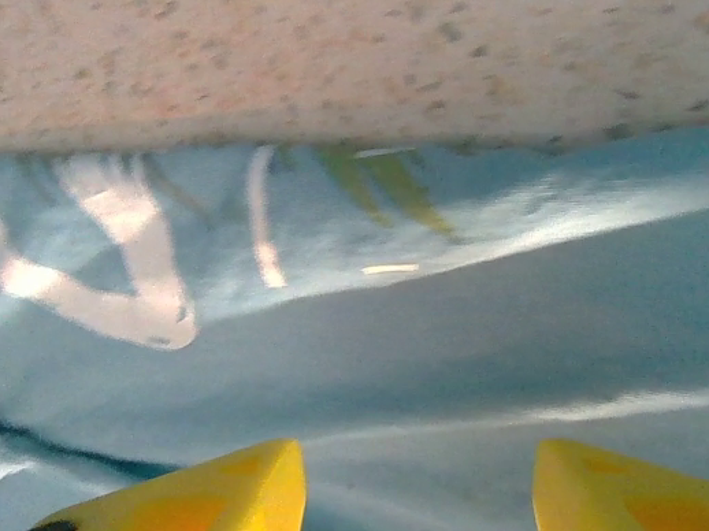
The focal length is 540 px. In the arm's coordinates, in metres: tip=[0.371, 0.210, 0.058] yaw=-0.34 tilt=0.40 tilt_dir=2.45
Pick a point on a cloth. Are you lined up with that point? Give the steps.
Cloth: at (518, 342)
Where the gripper would land: (482, 353)
Error right in the picture ≈ 0.008 m
Error up in the picture ≈ 0.004 m
Picture right, in the arm's axes = (cos(yaw), sin(yaw)) = (cos(-0.34), sin(-0.34)) = (0.943, -0.333)
Picture up, in the arm's axes = (-sin(yaw), cos(yaw)) = (0.333, 0.943)
Move = error right × picture right + error up × picture up = 0.008 × (0.943, -0.333) + 0.004 × (0.333, 0.943) = (0.009, 0.001) m
Target = tip + move = (0.371, 0.210) + (0.009, 0.001) = (0.380, 0.211) m
Distance to move = √(0.009² + 0.001²) = 0.009 m
Lined up (within 0.02 m)? 0.009 < 0.02, so yes
